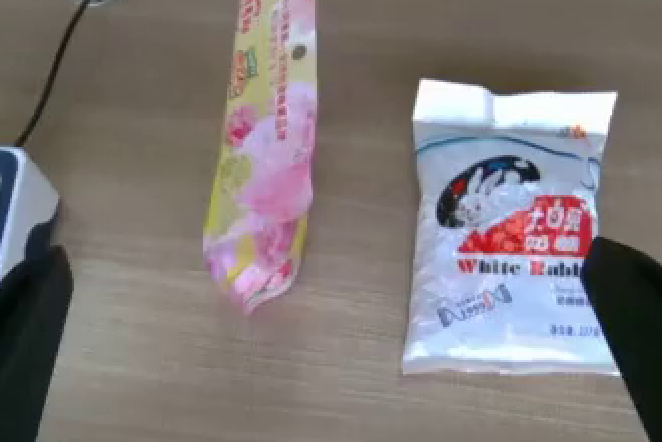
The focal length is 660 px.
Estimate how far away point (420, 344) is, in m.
0.429
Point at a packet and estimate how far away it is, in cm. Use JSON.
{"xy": [508, 147], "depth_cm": 45.3}
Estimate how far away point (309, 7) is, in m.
0.306
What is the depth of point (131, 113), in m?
0.520
